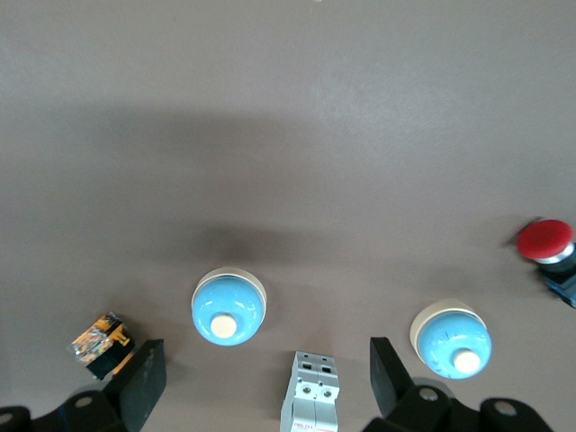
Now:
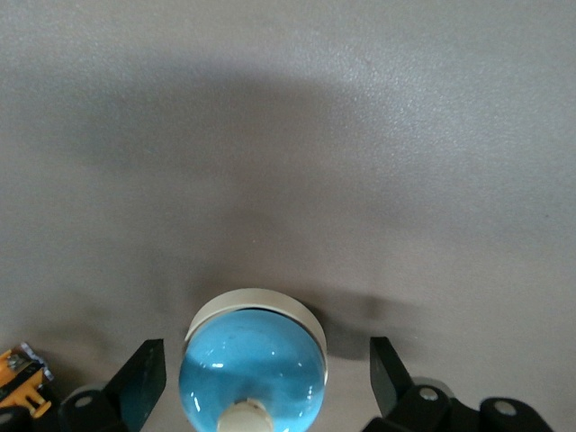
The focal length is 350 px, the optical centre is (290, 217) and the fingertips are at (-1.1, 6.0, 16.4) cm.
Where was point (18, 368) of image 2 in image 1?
[110, 323]
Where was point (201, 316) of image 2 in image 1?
[200, 284]
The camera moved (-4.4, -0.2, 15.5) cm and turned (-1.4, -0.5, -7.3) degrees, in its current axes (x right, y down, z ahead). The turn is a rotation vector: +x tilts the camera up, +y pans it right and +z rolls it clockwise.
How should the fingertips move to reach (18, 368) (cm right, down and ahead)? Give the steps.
Match in image 1: (110, 323)
Lens distortion: small
Without the rotation = (110, 323) rotated by (1.4, 0.5, 7.3) degrees = (104, 290)
Shift in x = 104 - 18 = 86 px
Pixels from centre = 104 - 290 = -186 px
Depth = (focal length * move right - pixels from centre * move ahead) / shift = (350 * (-4.4) - (-186) * 15.5) / 86 = (-1540 - (-2883)) / 86 = 1343 / 86 = 15.6 cm
Right of the camera: about -12.3 cm
Down from the camera: about 6.8 cm
From the fingertips = (right, down, depth) - fingertips = (-12.3, 6.8, 15.6) - (-1.1, 6.0, 16.4) = (-11.2, 0.8, -0.8) cm
Would the fingertips close on that exact spot? no
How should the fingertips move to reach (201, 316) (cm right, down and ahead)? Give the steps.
Match in image 1: (200, 284)
Lens distortion: small
Without the rotation = (200, 284) rotated by (1.4, 0.5, 7.3) degrees = (196, 263)
Shift in y = 263 - 316 = -53 px
Pixels from centre = 263 - 217 = 46 px
Depth = (focal length * move down - pixels from centre * move ahead) / shift = (350 * (-0.2) - 46 * 15.5) / (-53) = (-70 - 713) / (-53) = -783 / (-53) = 14.8 cm
Right of the camera = (x - centre x) * depth / focal length = (201 - 290) * 14.8 / 350 = -3.8 cm
Down from the camera = (y - centre y) * depth / focal length = (316 - 217) * 14.8 / 350 = 4.2 cm
From the fingertips = (right, down, depth) - fingertips = (-3.8, 4.2, 14.8) - (-1.1, 6.0, 16.4) = (-2.7, -1.8, -1.6) cm
Would the fingertips close on that exact spot? no
